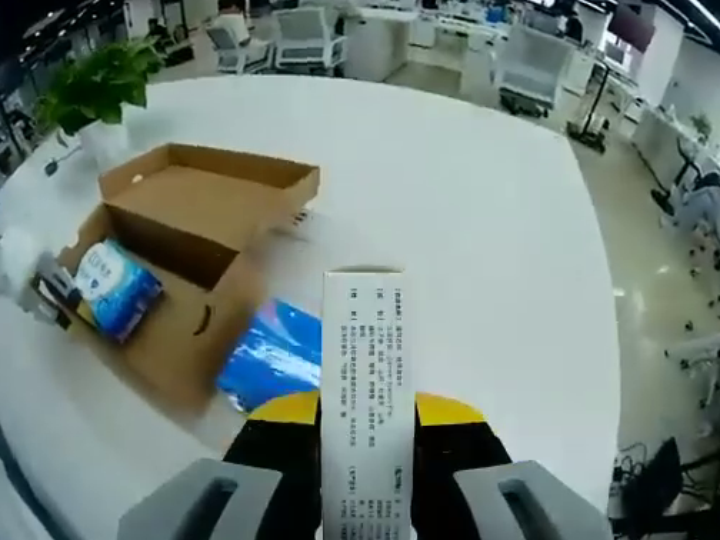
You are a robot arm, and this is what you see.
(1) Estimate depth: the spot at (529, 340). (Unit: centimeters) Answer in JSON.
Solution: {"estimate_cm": 30.1}
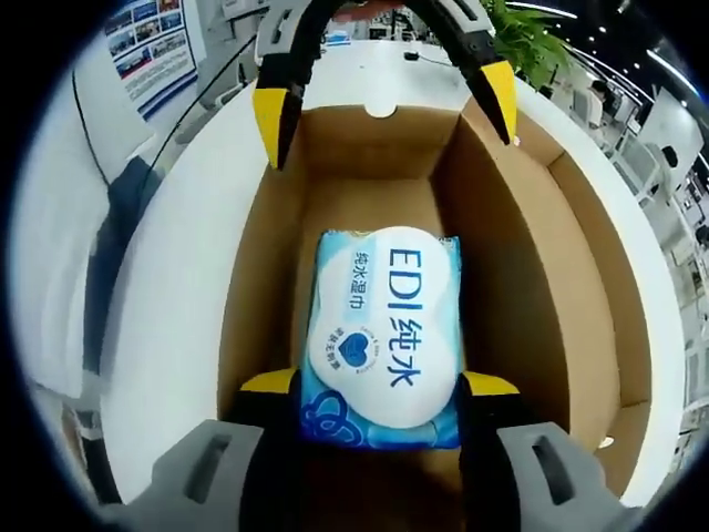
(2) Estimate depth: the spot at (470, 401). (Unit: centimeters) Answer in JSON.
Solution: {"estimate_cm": 7.4}
